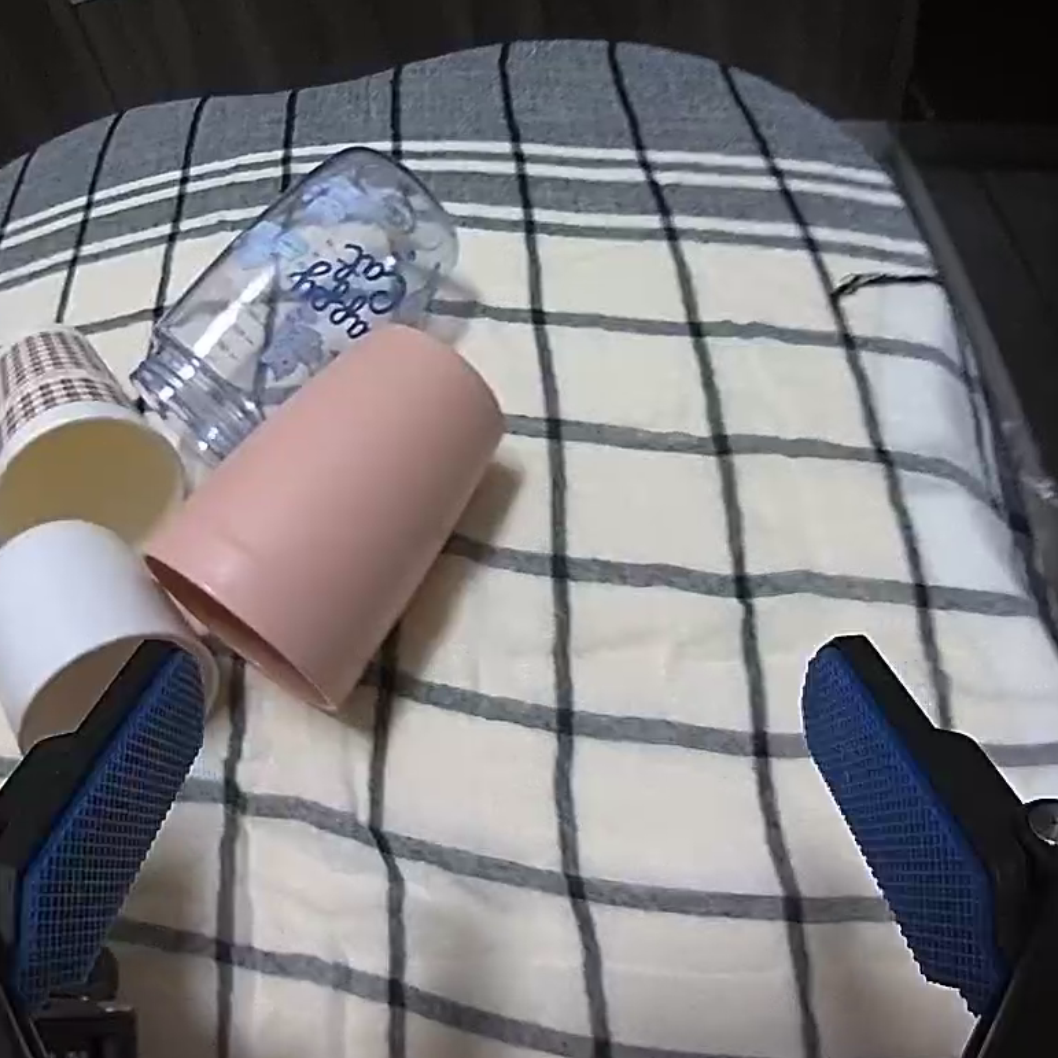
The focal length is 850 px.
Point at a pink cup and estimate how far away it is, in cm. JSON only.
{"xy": [310, 538], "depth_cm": 21.6}
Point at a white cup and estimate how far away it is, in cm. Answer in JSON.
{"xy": [66, 593], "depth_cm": 21.4}
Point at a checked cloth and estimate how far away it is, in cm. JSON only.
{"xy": [531, 947], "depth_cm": 20.1}
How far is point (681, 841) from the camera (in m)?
0.214
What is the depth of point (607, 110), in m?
0.405
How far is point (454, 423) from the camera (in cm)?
25.0
